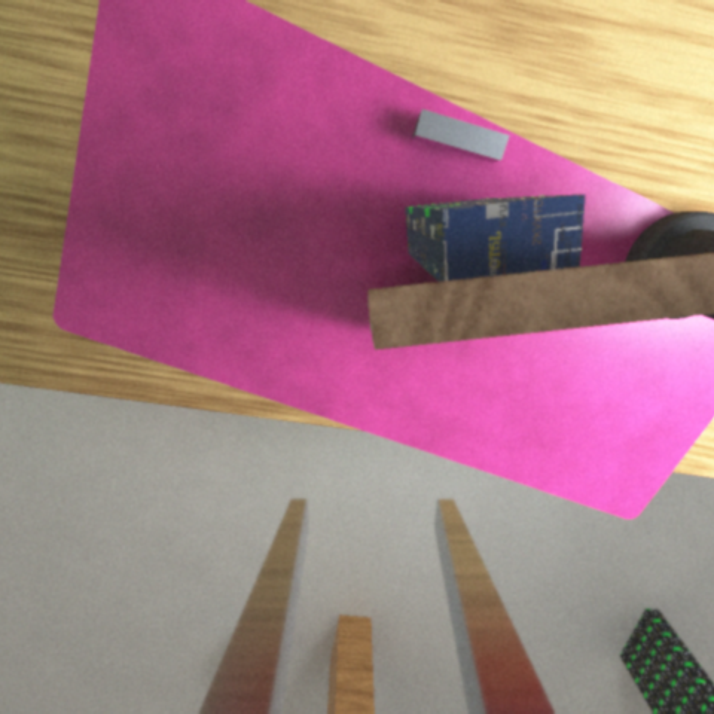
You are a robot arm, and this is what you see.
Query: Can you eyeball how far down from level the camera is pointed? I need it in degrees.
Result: 70
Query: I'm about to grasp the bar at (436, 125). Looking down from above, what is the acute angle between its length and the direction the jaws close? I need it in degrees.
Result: 13
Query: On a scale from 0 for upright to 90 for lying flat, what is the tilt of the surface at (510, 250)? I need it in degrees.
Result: 90
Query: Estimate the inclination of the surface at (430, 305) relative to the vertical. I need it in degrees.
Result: 75
